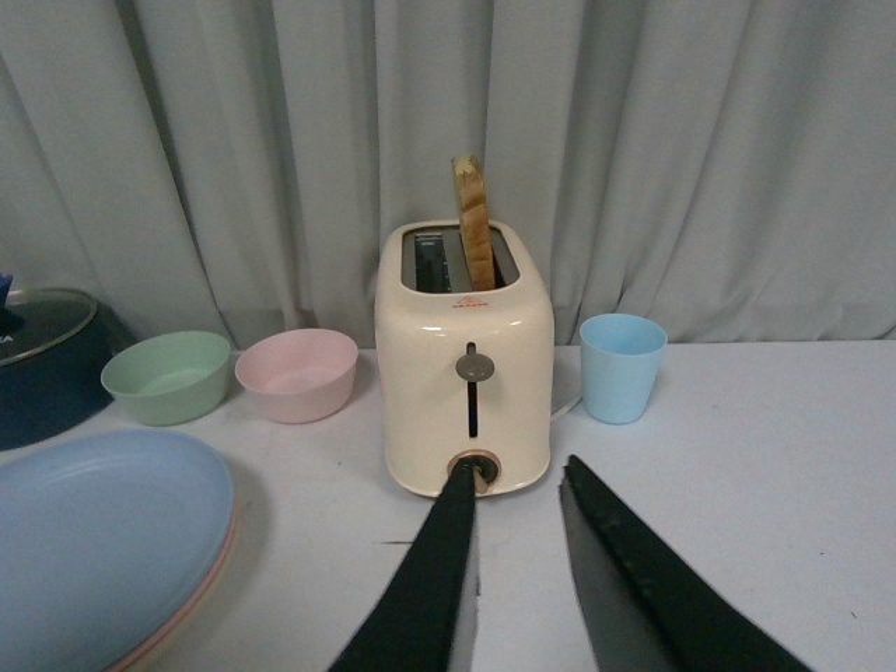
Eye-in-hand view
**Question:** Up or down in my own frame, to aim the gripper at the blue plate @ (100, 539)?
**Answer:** down

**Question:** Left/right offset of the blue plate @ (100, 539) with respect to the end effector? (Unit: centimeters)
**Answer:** left 26.4 cm

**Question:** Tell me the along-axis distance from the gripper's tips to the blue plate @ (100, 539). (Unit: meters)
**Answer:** roughly 0.201 m

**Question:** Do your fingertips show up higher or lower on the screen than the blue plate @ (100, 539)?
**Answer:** higher

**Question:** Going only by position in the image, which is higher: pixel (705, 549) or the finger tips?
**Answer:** the finger tips

